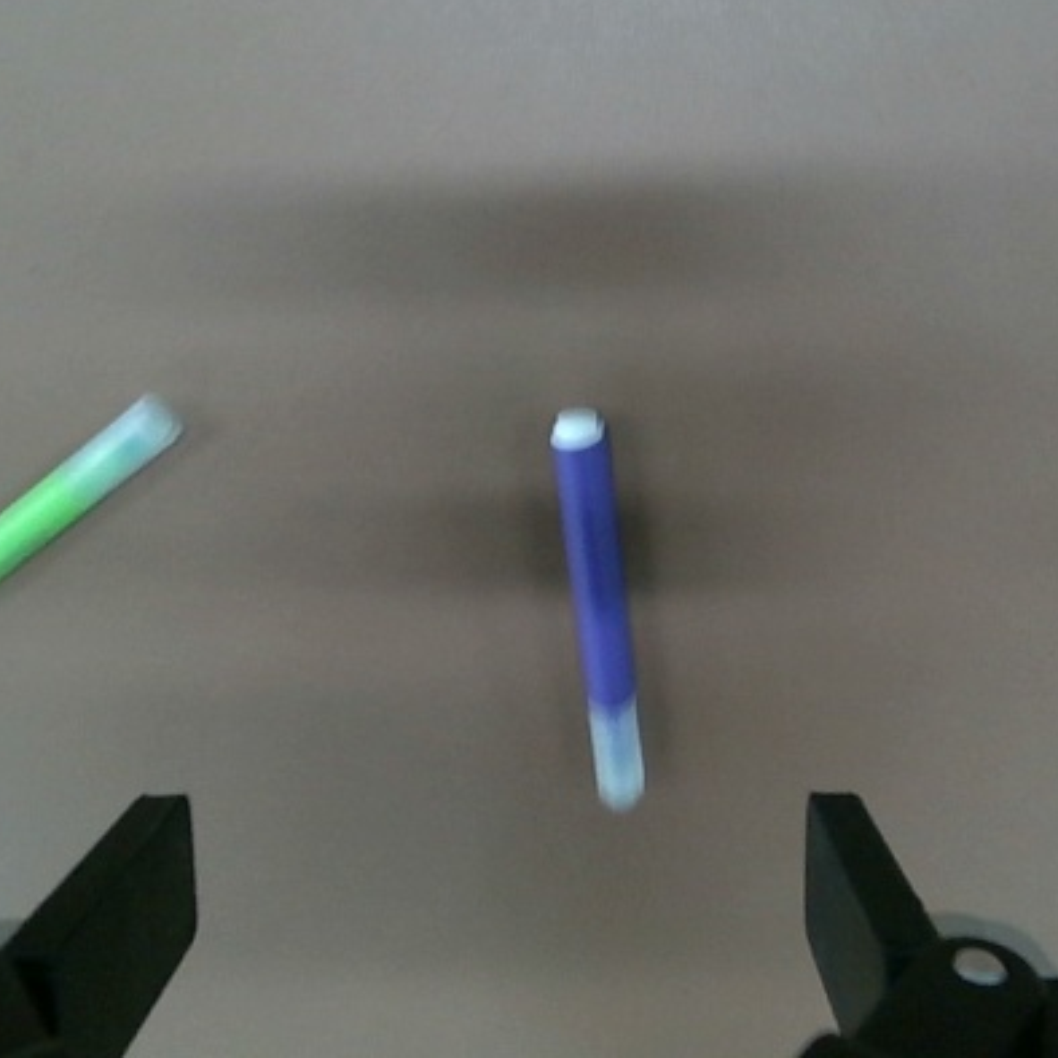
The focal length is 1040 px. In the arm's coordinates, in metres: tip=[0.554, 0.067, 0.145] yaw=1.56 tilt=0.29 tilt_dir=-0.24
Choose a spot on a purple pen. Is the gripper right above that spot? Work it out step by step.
Purple pen: pixel (578, 428)
Spot straight below the gripper: (562, 457)
Error right in the image: about 0.005 m
Error up in the image: about 0.008 m
Image right, in the arm's axes = (cos(yaw), sin(yaw)) = (cos(1.56), sin(1.56)) = (0.011, 1.000)
Image up, in the arm's axes = (-sin(yaw), cos(yaw)) = (-1.000, 0.011)
Move = error right * image right + error up * image up = 0.005 * (0.011, 1.000) + 0.008 * (-1.000, 0.011) = (-0.008, 0.005) m
Target = tip + move = (0.554, 0.067) + (-0.008, 0.005) = (0.546, 0.072) m
Distance to move = sqrt((-0.008)^2 + 0.005^2) = 0.009 m
Lined up (within 0.02 m)? 0.009 < 0.02, so yes
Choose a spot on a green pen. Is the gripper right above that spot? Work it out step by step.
Green pen: pixel (143, 433)
Spot straight below the gripper: (562, 457)
Error right in the image: about -0.127 m
Error up in the image: about 0.006 m
Image right, in the arm's axes = (cos(yaw), sin(yaw)) = (cos(1.56), sin(1.56)) = (0.011, 1.000)
Image up, in the arm's axes = (-sin(yaw), cos(yaw)) = (-1.000, 0.011)
Move = error right * image right + error up * image up = -0.127 * (0.011, 1.000) + 0.006 * (-1.000, 0.011) = (-0.007, -0.127) m
Target = tip + move = (0.554, 0.067) + (-0.007, -0.127) = (0.547, -0.060) m
Distance to move = sqrt((-0.007)^2 + (-0.127)^2) = 0.127 m
Lined up (within 0.02 m)? 0.127 >= 0.02, so no
